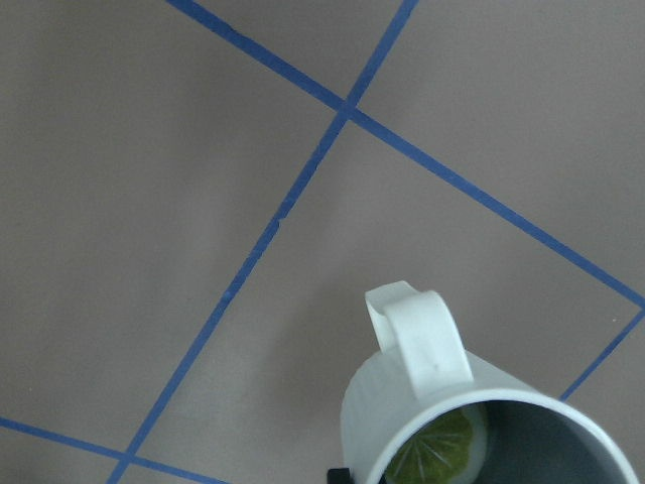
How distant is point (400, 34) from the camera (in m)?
0.34

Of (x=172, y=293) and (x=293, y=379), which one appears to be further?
(x=293, y=379)

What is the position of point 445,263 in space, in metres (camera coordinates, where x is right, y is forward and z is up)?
(0.113, 0.430, -0.018)

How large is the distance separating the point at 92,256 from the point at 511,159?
0.35 metres

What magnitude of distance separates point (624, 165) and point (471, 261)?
159 millimetres

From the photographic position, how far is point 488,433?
216mm

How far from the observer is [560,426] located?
0.598ft

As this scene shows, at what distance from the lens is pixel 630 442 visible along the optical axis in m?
0.58

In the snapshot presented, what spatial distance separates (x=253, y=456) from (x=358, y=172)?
0.32m

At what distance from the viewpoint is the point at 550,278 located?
45.7 centimetres

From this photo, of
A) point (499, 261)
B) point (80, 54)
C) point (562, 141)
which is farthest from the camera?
point (499, 261)

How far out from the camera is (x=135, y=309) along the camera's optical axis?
1.312 feet

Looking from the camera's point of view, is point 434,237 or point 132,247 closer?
point 132,247

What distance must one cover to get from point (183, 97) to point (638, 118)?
37.6cm

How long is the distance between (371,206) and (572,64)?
0.639ft

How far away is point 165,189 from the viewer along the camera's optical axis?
0.36m

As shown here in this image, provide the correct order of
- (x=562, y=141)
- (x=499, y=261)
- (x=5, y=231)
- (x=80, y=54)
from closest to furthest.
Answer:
1. (x=80, y=54)
2. (x=5, y=231)
3. (x=562, y=141)
4. (x=499, y=261)

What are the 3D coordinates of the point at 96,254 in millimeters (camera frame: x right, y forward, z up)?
(-181, 375, -8)

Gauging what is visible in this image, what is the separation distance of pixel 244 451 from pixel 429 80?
1.308 ft

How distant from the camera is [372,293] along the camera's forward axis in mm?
194

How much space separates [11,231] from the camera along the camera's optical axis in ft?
1.17

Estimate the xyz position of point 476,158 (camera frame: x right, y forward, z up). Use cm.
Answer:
(12.9, 39.2, 7.1)

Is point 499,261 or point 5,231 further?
point 499,261
